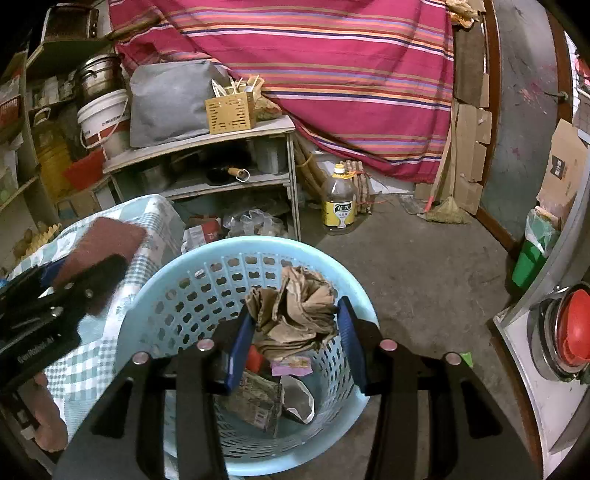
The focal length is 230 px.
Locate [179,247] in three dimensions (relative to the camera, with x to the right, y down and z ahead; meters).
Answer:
(-0.255, 0.010, 0.450)

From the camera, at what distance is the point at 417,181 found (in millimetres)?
1256

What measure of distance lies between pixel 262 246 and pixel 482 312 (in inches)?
36.41

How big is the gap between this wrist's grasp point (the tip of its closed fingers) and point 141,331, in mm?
180

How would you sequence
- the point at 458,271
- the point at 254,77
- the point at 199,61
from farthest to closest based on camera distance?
the point at 458,271
the point at 254,77
the point at 199,61

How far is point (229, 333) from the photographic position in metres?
0.08

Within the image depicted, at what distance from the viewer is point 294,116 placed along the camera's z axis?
0.95 meters

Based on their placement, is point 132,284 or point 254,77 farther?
point 254,77

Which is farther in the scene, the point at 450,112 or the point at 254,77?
the point at 450,112

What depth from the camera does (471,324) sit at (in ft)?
2.07

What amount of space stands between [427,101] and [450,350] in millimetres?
1198

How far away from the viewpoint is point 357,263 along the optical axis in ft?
3.12

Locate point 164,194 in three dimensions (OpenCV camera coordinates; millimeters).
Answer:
(-545, -199, 815)

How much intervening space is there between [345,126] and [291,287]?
1068 millimetres

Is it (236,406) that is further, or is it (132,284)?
(236,406)

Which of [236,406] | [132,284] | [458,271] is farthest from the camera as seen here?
[458,271]

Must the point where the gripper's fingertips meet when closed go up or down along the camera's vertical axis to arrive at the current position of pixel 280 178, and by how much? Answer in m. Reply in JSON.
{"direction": "up", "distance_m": 0.266}

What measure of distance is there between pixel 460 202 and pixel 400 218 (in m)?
0.49

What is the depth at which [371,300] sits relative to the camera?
0.80 m

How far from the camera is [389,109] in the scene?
3.068ft

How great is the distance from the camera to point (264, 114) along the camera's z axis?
0.78m

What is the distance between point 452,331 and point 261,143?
3.212ft

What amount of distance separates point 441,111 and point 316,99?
0.76 metres

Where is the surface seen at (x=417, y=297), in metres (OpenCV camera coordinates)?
(0.473, 0.214, 0.776)

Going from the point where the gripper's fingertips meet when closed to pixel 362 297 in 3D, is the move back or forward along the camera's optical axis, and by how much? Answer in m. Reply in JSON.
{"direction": "forward", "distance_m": 0.066}

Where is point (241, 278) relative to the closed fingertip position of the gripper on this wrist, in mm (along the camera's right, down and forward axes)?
(-75, 12, 169)

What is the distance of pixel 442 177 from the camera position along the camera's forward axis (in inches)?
44.72
